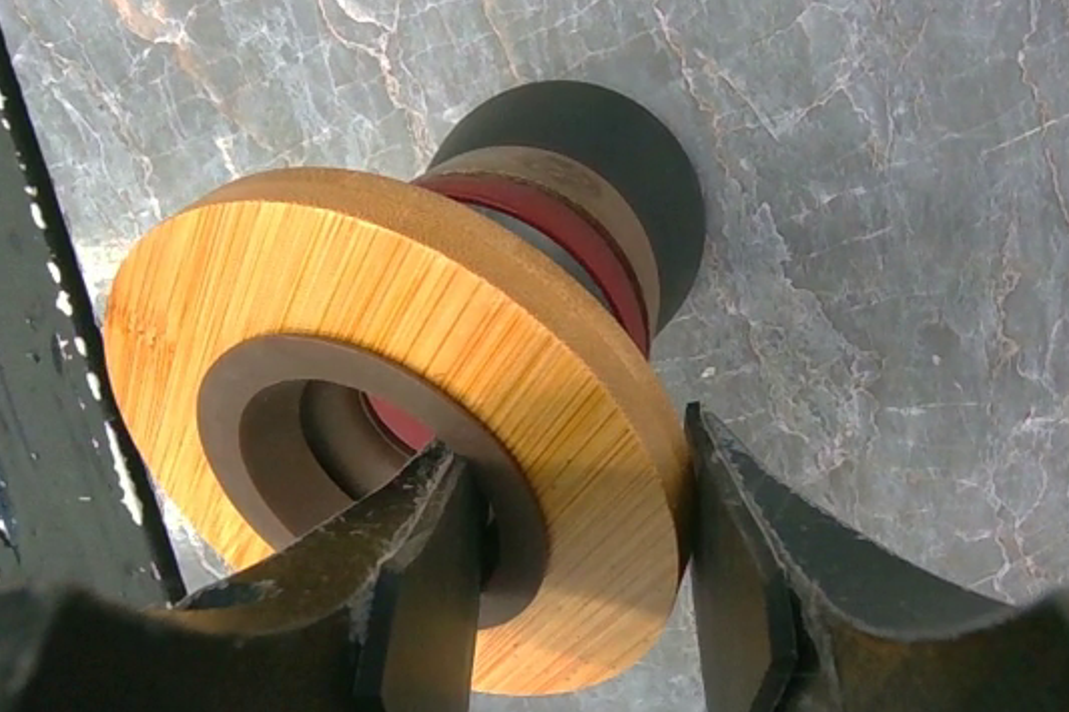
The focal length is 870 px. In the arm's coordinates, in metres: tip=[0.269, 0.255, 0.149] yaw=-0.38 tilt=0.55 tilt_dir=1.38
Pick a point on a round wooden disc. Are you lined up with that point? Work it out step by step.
Round wooden disc: at (327, 253)
Where the gripper would land: (588, 429)
Offset right in the image ~ -0.031 m
Offset up in the image ~ 0.038 m
Image right, in the arm's axes = (cos(yaw), sin(yaw)) = (cos(-0.38), sin(-0.38)) = (0.929, -0.371)
Image up, in the arm's axes = (-sin(yaw), cos(yaw)) = (0.371, 0.929)
Move = offset right * image right + offset up * image up = -0.031 * (0.929, -0.371) + 0.038 * (0.371, 0.929) = (-0.015, 0.047) m
Goal = tip + move = (0.269, 0.255) + (-0.015, 0.047) = (0.254, 0.302) m
Distance to move = sqrt((-0.015)**2 + 0.047**2) = 0.049 m
Lined up (within 0.02 m)? 0.049 >= 0.02, so no
